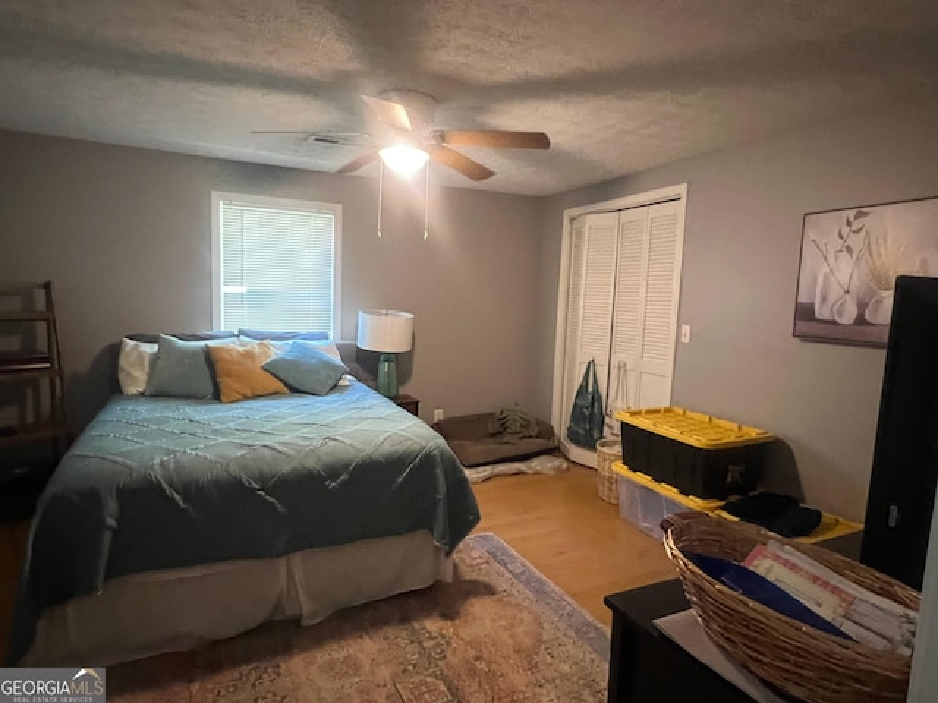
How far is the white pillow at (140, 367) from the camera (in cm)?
332.6
